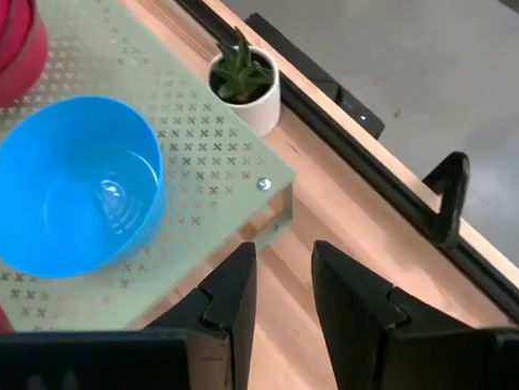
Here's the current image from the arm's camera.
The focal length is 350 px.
In a straight line, how far is the blue bowl at (72, 200) from the fingertips, in centimetres? Tell me briefly.
The straight-line distance between the gripper tips and the blue bowl at (72, 200) is 20.9cm.
Would a move to the left bring the gripper in line with the small potted plant at (243, 70)? Reply YES or NO.
YES
Determine if the end effector, advanced 13cm along its pointing direction, would still be short of the small potted plant at (243, 70). Reply YES or NO.
YES
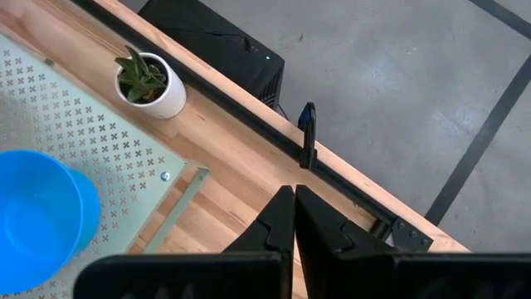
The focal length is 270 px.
In a straight line, how far is the small potted plant at (148, 83) from the fingertips, in centimetres? Tell me briefly.
The straight-line distance between the gripper tips and the small potted plant at (148, 83) is 31.5cm.
Would a move to the left bring the gripper in line with the round blue bowl at (48, 194)? Reply YES or NO.
YES
Determine if the end effector, advanced 21cm along its pointing direction, would still be short of the round blue bowl at (48, 194). Reply YES or NO.
NO
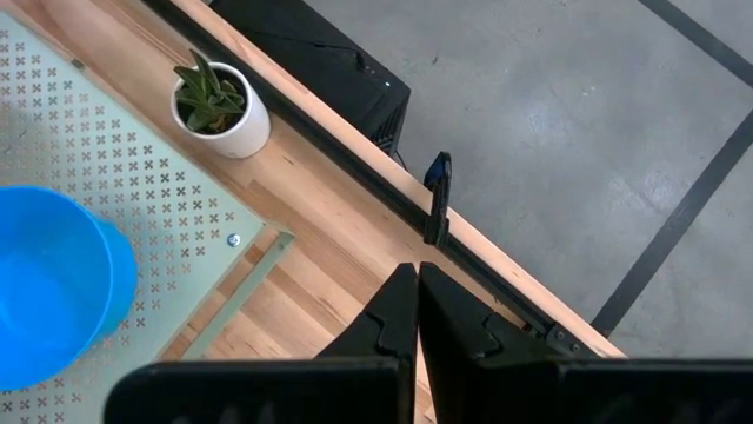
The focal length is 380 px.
In a straight line, how far is the blue bowl at (66, 253) from the fingertips, in centimetres? Tell me briefly.
The straight-line distance between the gripper tips and the blue bowl at (66, 253) is 28.4cm.
Would a move to the left bring the gripper in line with the small potted plant at (220, 113)? Reply YES or NO.
YES
Determine if the end effector, advanced 20cm along its pointing direction, would still be short of the small potted plant at (220, 113). Reply YES or NO.
YES
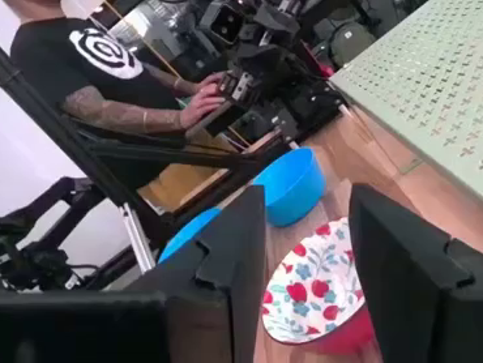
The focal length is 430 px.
In a straight line, how far is the bowl at (313, 312) from the fingertips, in centimetres? Tell me briefly.
The straight-line distance between the gripper tips and the bowl at (313, 312) is 28.4cm.
